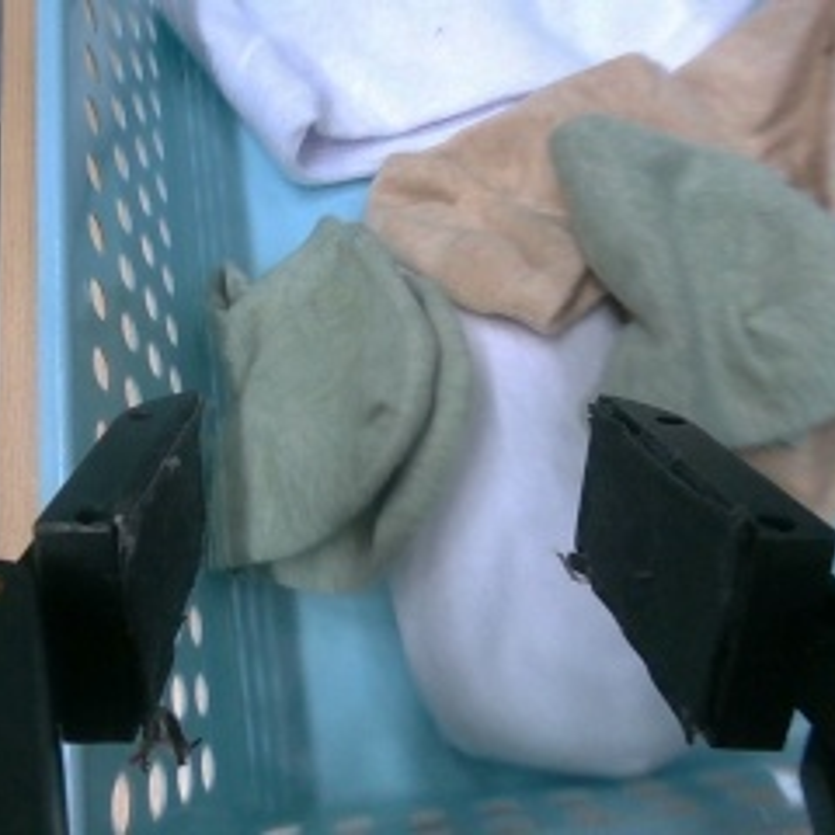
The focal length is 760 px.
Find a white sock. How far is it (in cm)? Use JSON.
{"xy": [506, 610], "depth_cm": 16.2}
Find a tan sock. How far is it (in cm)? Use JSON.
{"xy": [488, 210], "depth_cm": 20.4}
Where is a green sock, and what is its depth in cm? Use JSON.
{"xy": [332, 408], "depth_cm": 16.8}
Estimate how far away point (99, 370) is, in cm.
14.4
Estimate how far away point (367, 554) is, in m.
0.166
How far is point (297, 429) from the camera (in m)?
0.172
